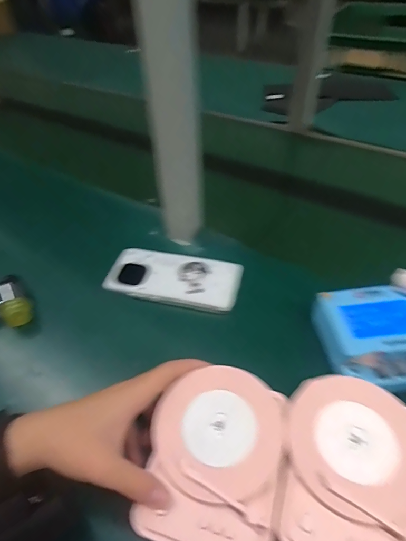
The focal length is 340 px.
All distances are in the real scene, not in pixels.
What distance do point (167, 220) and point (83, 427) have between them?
300 millimetres

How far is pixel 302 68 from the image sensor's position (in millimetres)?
664

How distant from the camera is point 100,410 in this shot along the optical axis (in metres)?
0.26

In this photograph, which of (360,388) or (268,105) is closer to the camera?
(360,388)

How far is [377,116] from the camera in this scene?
863mm

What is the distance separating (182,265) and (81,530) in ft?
0.94

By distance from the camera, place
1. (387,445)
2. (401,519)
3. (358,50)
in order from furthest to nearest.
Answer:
(358,50) > (387,445) > (401,519)

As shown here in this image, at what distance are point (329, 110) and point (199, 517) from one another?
89.2cm

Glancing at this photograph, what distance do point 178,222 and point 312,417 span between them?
0.31m

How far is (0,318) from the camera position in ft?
1.36

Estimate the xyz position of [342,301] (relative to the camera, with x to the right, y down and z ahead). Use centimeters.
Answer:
(14.7, 3.2, 35.5)

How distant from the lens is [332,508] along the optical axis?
0.23 meters

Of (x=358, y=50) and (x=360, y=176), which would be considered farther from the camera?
(x=358, y=50)

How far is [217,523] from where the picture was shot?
9.17 inches

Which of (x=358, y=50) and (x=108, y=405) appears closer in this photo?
(x=108, y=405)

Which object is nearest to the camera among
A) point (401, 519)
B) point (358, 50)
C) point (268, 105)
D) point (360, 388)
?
point (401, 519)

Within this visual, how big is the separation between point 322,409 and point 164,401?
0.13m

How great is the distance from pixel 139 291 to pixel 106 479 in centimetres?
22.3

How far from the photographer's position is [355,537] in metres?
0.22

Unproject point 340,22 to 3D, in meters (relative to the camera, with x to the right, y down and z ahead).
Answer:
(0.549, -0.986, 1.348)

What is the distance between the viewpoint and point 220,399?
0.923 feet

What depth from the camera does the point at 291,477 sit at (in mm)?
248

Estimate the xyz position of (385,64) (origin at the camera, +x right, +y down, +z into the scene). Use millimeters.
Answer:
(583, -659, 1080)
